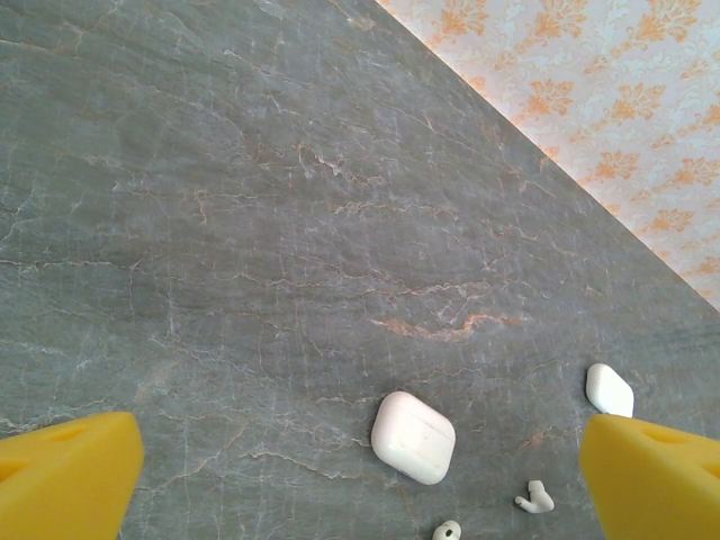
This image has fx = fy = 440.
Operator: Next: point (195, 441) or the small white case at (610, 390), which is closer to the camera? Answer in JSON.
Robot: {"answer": "point (195, 441)"}
